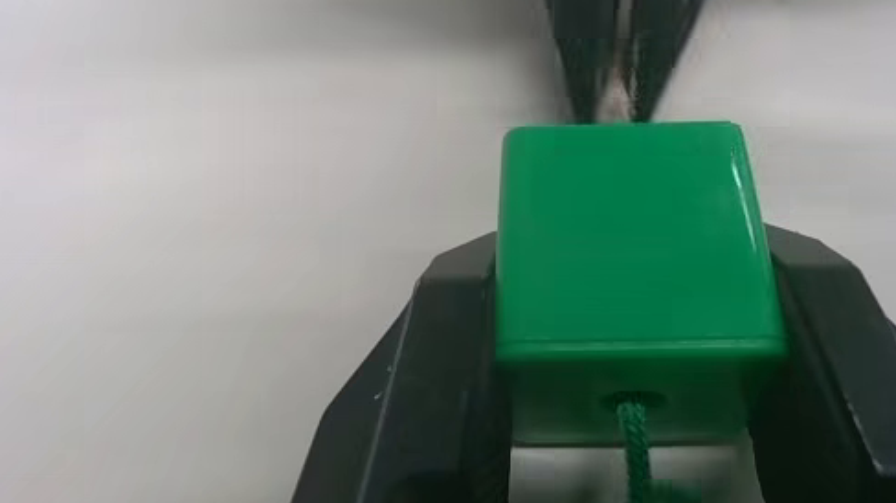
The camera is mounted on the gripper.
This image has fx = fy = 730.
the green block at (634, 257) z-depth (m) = 0.07
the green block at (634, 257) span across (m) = 0.03
